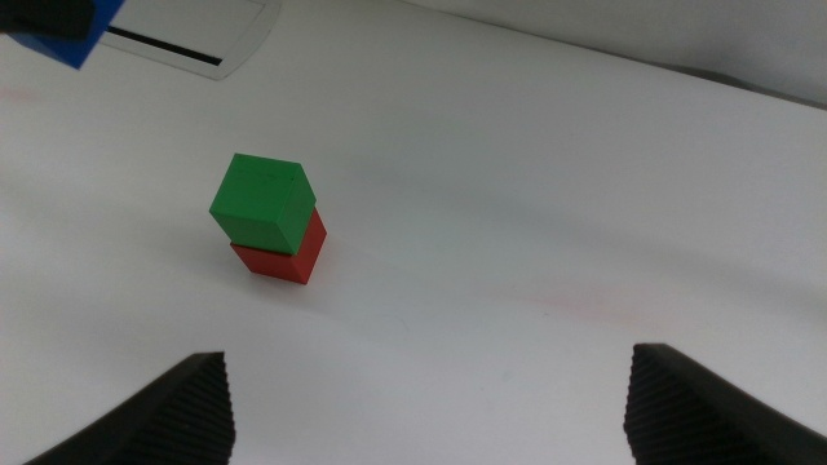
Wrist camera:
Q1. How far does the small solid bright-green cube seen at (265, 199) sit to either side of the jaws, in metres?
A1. Left: 0.11 metres.

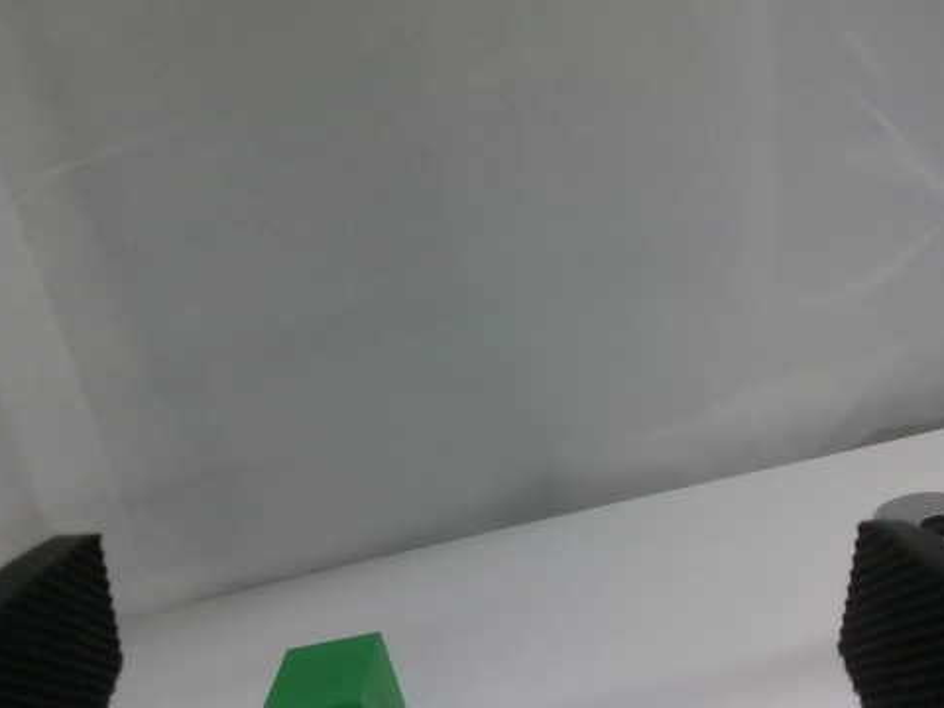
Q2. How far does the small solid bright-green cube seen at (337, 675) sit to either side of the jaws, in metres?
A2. Left: 0.06 metres.

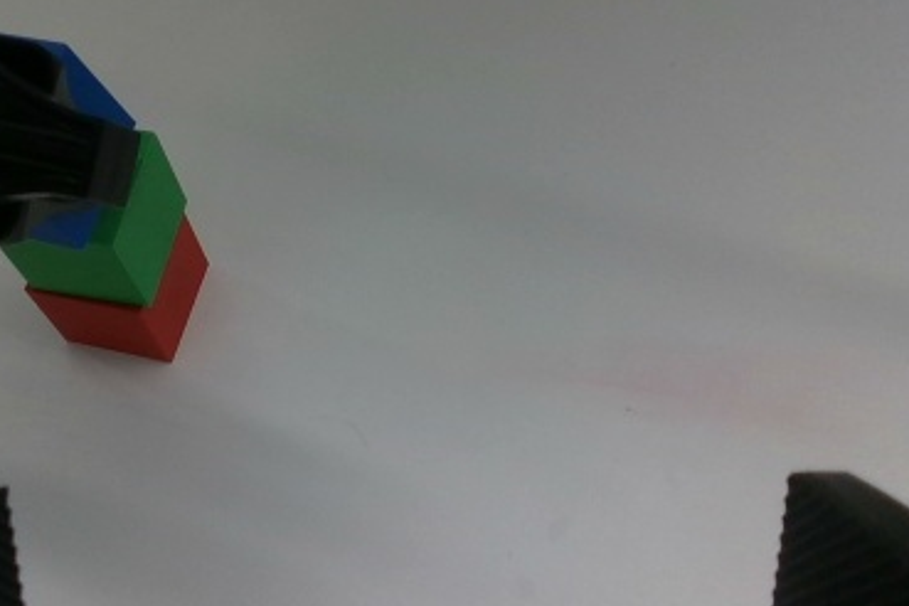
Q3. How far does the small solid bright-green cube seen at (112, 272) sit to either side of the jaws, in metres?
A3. Left: 0.10 metres.

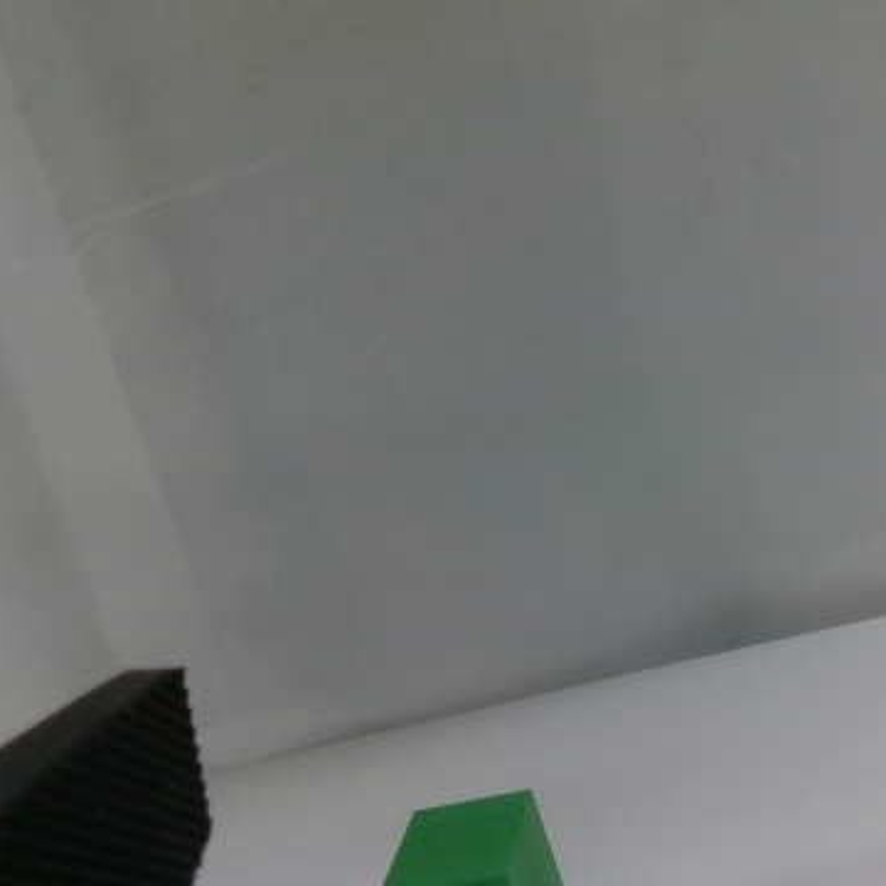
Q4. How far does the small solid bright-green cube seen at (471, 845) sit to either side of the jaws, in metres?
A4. Left: 0.06 metres.

